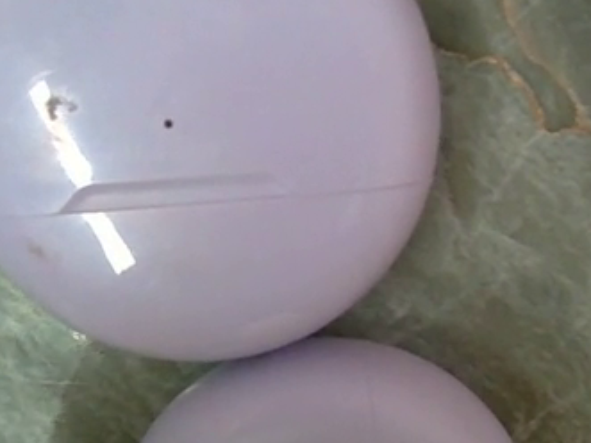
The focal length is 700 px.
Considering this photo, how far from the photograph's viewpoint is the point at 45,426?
92 millimetres

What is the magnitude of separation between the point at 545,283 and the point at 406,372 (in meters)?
0.023

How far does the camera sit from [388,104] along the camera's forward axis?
6.6cm

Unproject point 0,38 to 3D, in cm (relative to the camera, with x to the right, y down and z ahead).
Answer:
(-2.6, -1.6, 6.4)

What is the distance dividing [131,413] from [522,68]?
65 millimetres

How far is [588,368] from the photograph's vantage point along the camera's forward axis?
86 millimetres

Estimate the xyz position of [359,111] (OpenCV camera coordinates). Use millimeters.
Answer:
(6, -10, 65)

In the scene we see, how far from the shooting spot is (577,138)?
8.2 cm

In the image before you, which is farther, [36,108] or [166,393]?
[166,393]

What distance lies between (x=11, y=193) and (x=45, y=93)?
0.40 inches

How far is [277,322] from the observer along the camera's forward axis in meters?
0.072

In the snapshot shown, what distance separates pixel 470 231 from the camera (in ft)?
0.276

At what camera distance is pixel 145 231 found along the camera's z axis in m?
0.067

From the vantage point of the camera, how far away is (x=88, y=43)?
0.064 metres

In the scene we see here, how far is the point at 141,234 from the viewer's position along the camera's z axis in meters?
0.067

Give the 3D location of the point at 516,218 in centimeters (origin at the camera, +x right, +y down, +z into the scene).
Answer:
(2.7, 0.0, 8.4)

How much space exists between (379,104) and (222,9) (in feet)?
0.054

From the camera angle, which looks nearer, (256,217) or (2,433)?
(256,217)

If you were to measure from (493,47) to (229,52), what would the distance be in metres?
0.033

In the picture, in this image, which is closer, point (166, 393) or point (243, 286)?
point (243, 286)

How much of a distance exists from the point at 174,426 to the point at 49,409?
0.025 m
